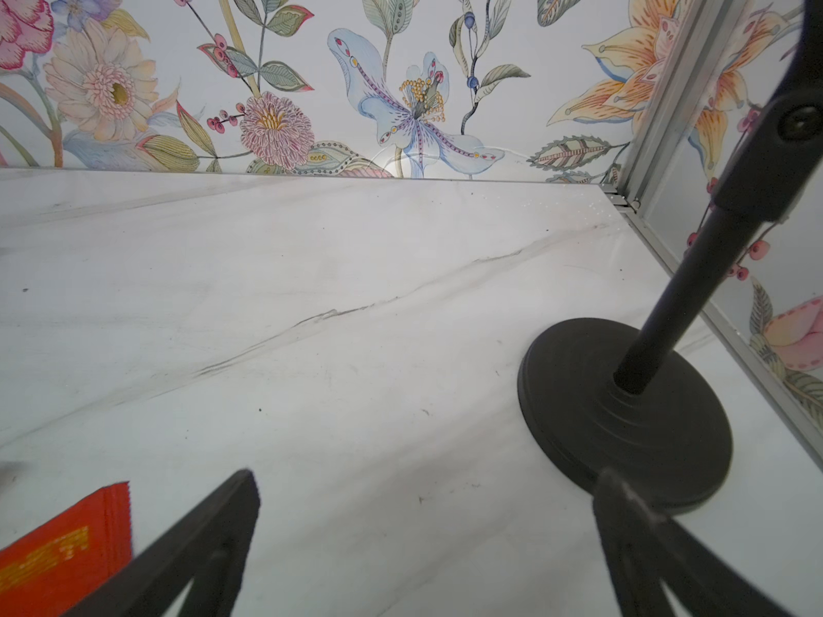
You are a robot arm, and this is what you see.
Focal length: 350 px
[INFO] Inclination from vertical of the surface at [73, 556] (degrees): 73
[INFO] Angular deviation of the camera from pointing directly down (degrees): 45
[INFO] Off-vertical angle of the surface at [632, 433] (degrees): 79
